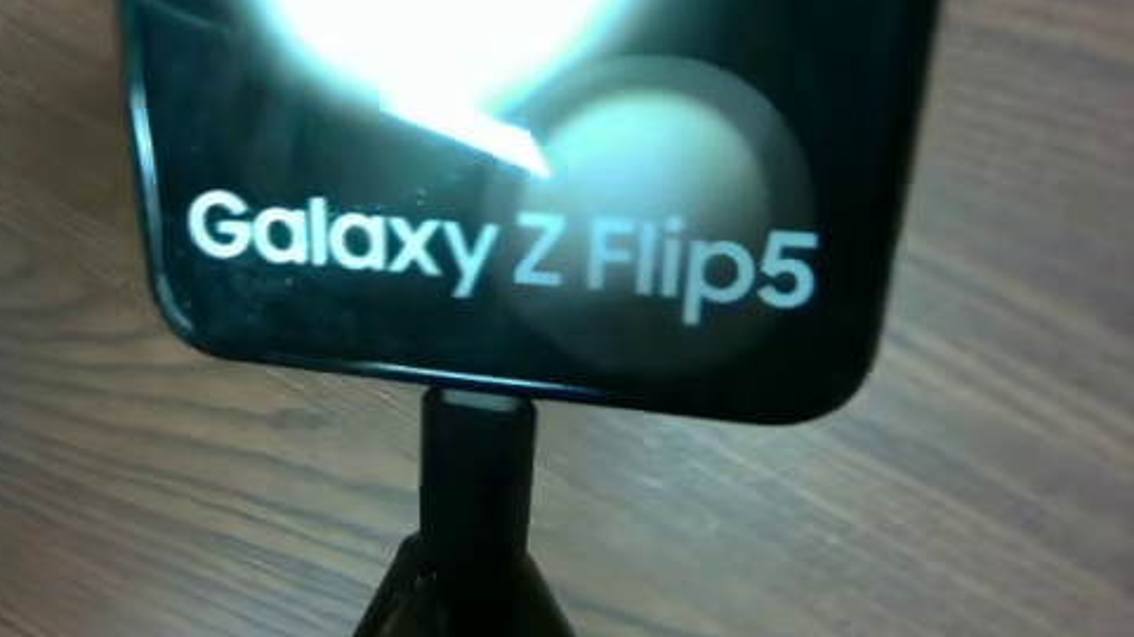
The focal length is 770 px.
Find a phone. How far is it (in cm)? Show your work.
Pixel: (526, 104)
Edge pixels: (135, 153), (911, 153)
Apparent size = 911 - 135 = 776 px
Actual size ≈ 6.8 cm
Distance = focal length · actual size / apparent size = 770 · 6.8 / 776 = 6.7 cm
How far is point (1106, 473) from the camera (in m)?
0.27
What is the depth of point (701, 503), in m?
0.28
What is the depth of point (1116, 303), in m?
0.28
